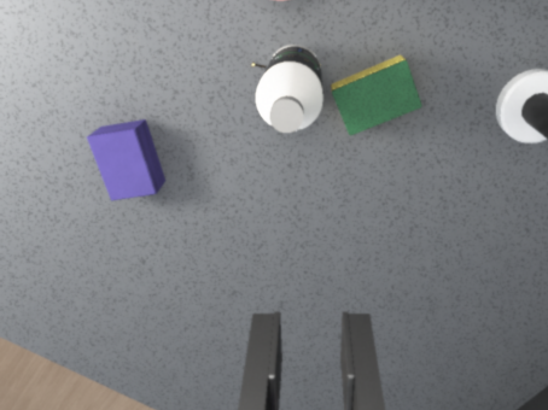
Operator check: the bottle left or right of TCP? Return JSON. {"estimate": "left"}
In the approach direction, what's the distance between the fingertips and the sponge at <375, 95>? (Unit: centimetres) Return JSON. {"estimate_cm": 43.3}
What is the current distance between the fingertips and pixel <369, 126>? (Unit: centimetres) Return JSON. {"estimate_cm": 44.6}
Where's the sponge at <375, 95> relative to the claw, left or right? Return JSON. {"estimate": "right"}
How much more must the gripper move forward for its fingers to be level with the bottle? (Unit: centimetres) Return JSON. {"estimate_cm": 30.9}
